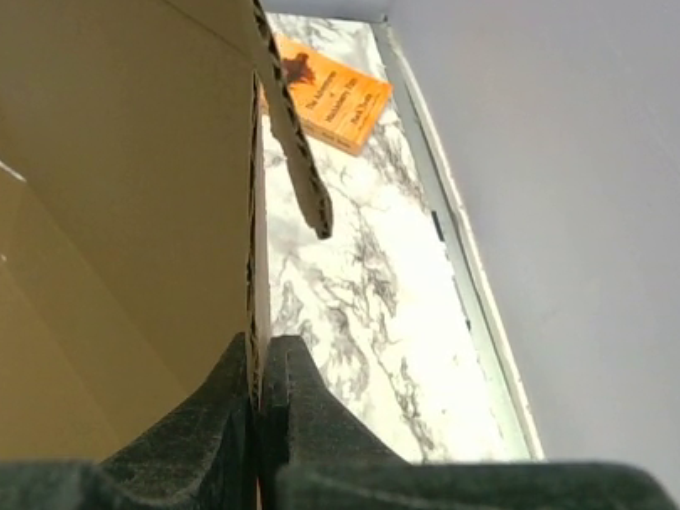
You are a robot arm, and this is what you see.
Query: Point x=343, y=292 and point x=445, y=314: distance?
A. 37 centimeters
B. 19 centimeters
C. 10 centimeters
D. 71 centimeters
Result: C.
Query: How far into the scene is point x=445, y=314, counting from the camera?
A. 17 centimeters
B. 32 centimeters
C. 62 centimeters
Result: C.
Query: Is point x=610, y=187 more distant from the camera than 70 centimeters?
A. No
B. Yes
Result: A.
Query: Please compute the straight-line distance between point x=54, y=346 and point x=610, y=187.
A. 20 centimeters
B. 41 centimeters
Result: B.
Query: At what distance from the camera does point x=481, y=458 appear?
A. 162 centimeters
B. 94 centimeters
C. 55 centimeters
Result: C.
Query: Where along the depth axis is point x=54, y=346, counting from the camera?
A. 38 centimeters
B. 62 centimeters
Result: A.
Query: Pick the farther one: point x=435, y=388 or point x=366, y=163.
A. point x=366, y=163
B. point x=435, y=388
Result: A.
Query: Given 100 centimeters, is point x=343, y=292 nearer the camera than that?
A. Yes
B. No
Result: A.
